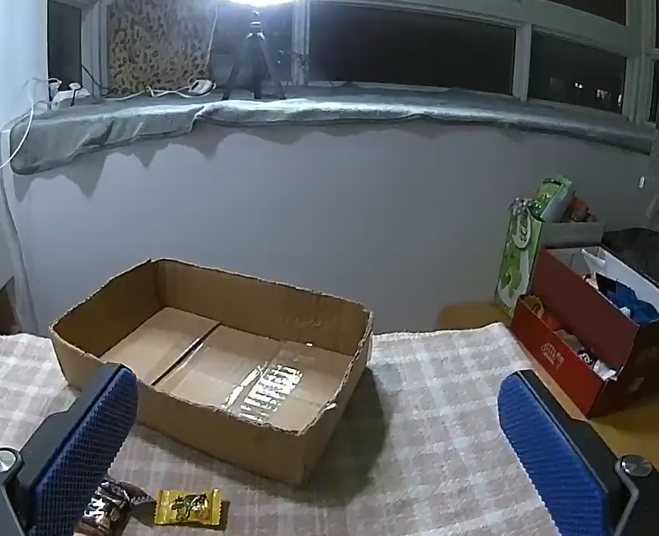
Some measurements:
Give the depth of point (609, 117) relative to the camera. Its depth is about 157.0 centimetres.
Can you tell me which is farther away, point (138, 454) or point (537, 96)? Point (537, 96) is further.
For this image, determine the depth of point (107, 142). About 70.3 centimetres from the camera.
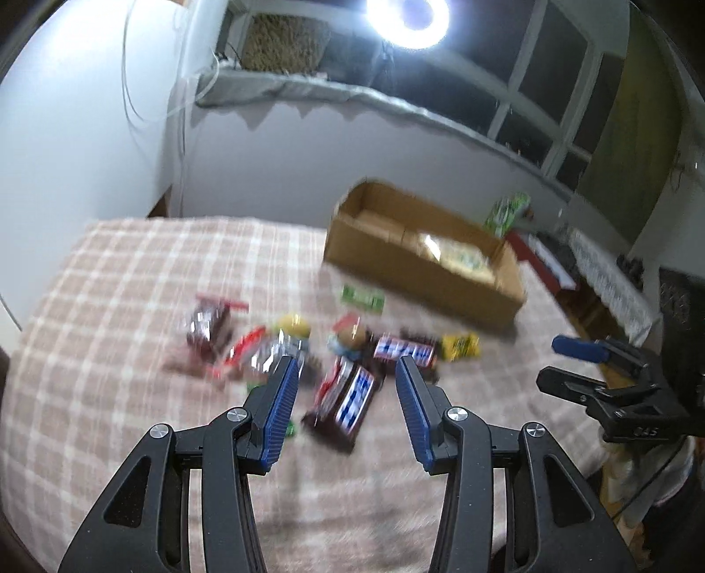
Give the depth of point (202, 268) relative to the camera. Its depth is about 26.3 centimetres.
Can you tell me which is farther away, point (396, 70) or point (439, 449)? Point (396, 70) is further.
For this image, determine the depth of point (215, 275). About 26.2 centimetres from the camera.
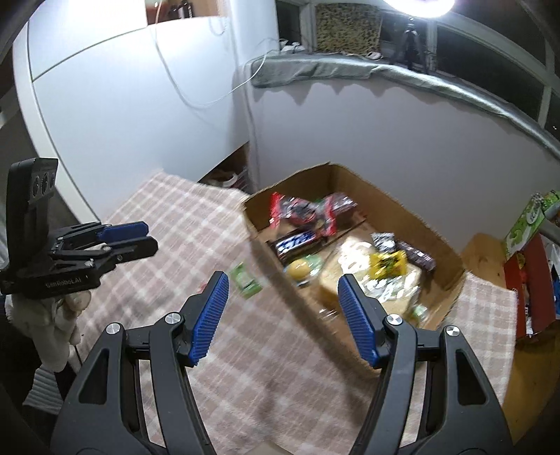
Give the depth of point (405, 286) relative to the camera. Its depth is about 19.6 centimetres.
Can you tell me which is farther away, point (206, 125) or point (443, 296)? Point (206, 125) is further.
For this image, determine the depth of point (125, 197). About 43.1 centimetres from the camera.
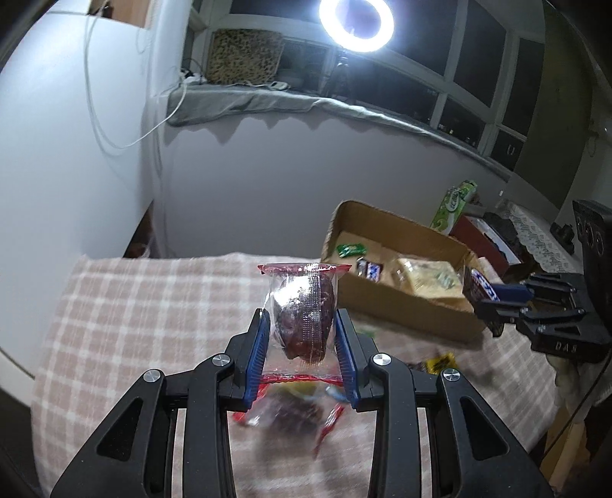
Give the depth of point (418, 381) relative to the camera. Its depth is about 6.8 centimetres.
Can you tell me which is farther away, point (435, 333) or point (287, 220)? Point (287, 220) is further.
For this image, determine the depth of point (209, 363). About 7.4 centimetres from the camera.
